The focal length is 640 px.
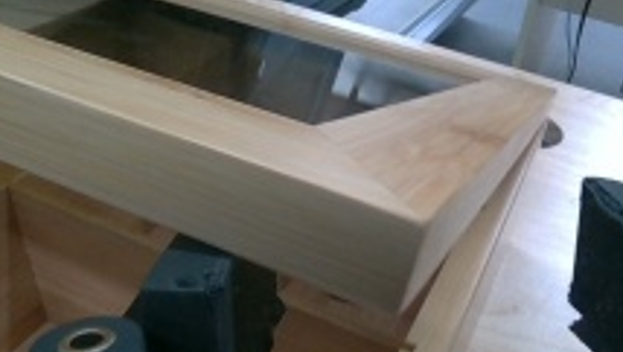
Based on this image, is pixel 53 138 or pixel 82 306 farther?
pixel 82 306

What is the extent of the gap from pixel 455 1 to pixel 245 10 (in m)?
1.93

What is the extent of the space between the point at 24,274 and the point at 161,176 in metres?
0.17

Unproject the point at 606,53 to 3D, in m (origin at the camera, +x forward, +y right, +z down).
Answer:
(2.115, 1.028, -0.427)

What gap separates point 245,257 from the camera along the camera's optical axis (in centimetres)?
7.9

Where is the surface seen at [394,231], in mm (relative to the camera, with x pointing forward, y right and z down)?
(70, 9, 6)

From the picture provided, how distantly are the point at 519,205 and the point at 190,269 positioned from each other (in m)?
0.29

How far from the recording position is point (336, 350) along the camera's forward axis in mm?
184

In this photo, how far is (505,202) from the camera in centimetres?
21.2

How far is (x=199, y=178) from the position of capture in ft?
0.26

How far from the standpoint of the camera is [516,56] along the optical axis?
1.63 meters

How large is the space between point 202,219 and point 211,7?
0.853ft

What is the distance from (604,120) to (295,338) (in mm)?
318

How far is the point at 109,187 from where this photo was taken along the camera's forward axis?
8.5cm

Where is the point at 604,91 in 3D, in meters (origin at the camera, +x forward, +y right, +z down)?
(1.878, 0.904, -0.262)

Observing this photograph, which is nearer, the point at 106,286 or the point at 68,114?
the point at 68,114

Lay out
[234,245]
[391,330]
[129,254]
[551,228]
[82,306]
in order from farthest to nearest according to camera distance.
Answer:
[551,228], [82,306], [129,254], [391,330], [234,245]

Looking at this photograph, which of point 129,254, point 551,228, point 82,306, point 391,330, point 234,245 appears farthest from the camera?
point 551,228

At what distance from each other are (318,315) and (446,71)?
5.98 inches

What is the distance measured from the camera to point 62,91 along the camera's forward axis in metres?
0.08

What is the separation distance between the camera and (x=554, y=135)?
1.301 ft

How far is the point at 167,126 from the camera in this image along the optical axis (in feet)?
0.26

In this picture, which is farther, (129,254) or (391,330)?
(129,254)
